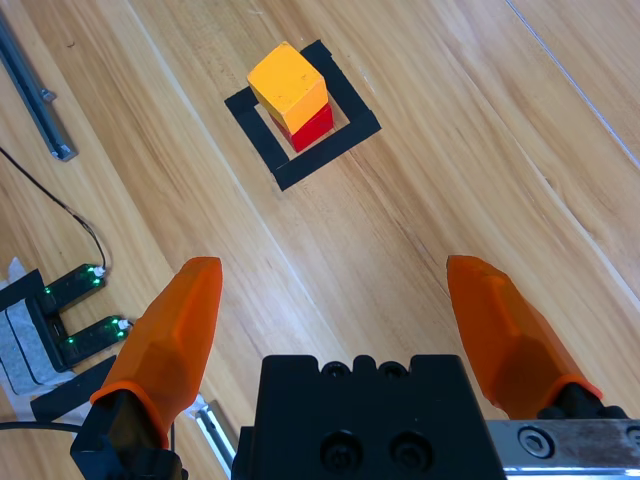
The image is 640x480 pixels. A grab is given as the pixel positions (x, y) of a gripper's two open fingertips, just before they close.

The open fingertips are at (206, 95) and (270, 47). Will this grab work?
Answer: No

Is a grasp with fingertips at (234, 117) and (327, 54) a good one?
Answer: Yes

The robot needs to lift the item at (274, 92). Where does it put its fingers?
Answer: [[261, 126], [321, 72]]

